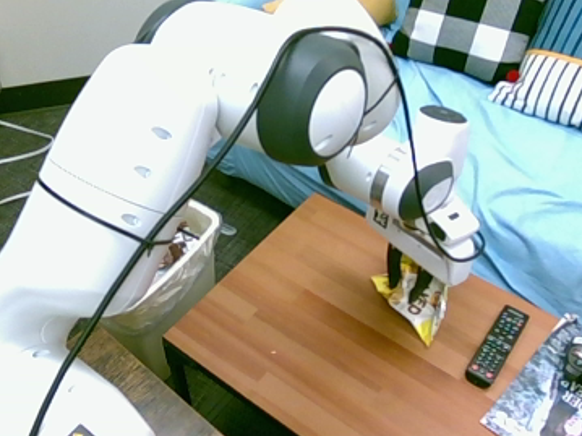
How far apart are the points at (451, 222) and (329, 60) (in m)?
0.524
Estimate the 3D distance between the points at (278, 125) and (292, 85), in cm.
3.1
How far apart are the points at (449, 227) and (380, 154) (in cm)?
16.2
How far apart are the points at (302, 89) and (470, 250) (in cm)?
57.2
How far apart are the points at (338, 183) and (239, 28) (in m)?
0.429
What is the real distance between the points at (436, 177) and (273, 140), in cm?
41.3
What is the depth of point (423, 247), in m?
0.979
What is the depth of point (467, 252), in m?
0.931
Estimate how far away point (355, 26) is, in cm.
54.6
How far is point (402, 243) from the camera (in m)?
1.020
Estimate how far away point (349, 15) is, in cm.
54.7
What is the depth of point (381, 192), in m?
0.842
